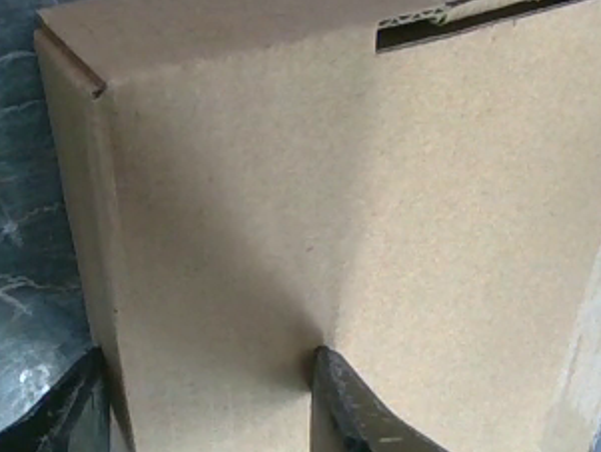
Length of the straight line joining the spot at <118, 49> and the spot at <240, 303>? Use inches. Return JSON. -> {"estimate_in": 1.8}
Length of the straight line joining the spot at <434, 91> and the spot at <360, 227>? Use inches. Return JSON. -> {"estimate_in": 1.0}
Length of the straight line joining the spot at <92, 349> and the spot at <284, 75>? Use inches. Return JSON. -> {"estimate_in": 2.7}
